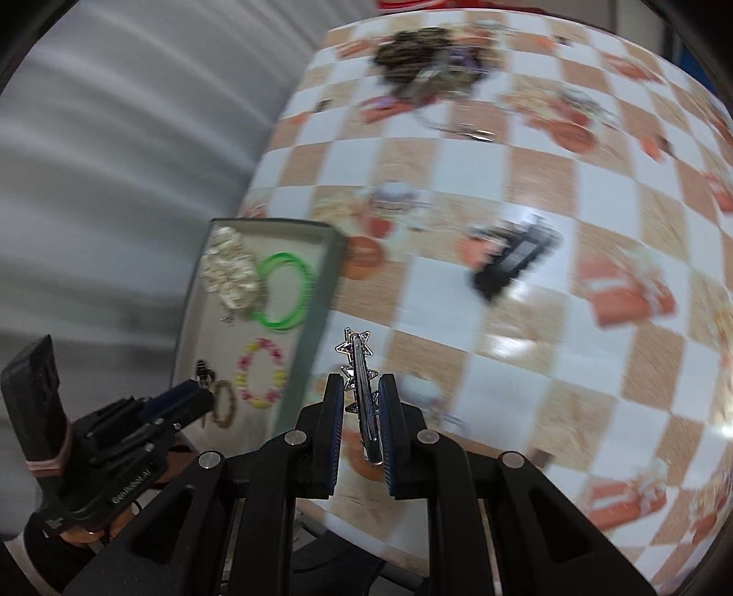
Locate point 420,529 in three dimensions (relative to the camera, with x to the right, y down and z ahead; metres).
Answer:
(0.053, 0.186, 0.185)

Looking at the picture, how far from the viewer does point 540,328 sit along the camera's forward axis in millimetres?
177

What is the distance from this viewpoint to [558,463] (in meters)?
0.151

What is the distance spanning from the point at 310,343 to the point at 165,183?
0.490 metres

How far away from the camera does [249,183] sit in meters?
0.584

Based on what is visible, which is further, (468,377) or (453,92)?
(453,92)

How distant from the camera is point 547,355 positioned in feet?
0.562

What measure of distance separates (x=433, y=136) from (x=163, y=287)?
1.869ft

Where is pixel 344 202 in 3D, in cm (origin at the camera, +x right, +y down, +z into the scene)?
(-1.4, -11.1, 27.0)

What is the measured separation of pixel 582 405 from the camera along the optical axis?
15.2 centimetres

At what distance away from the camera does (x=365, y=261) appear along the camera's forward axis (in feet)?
0.821

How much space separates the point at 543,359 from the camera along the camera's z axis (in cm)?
17.3

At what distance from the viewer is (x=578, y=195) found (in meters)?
0.168

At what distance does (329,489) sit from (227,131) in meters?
0.669

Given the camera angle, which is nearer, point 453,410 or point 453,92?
point 453,410

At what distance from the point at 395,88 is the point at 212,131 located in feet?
1.355

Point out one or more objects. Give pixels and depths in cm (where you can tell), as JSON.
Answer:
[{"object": "silver star clip", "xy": [360, 385]}, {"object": "table", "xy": [504, 366], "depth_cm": 18.6}]

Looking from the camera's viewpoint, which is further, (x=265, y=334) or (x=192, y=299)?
(x=192, y=299)
